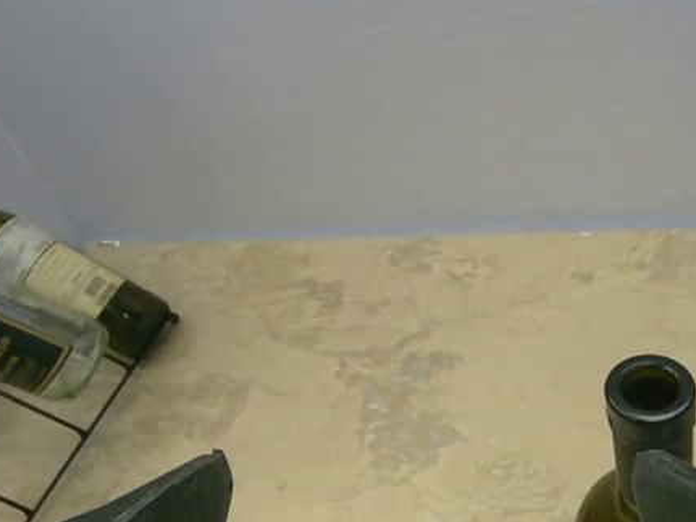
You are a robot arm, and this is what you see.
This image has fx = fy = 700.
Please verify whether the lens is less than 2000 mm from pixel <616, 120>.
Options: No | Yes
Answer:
Yes
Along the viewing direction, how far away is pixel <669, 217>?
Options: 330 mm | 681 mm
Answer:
681 mm
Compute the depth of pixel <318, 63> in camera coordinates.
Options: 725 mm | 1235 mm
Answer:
725 mm
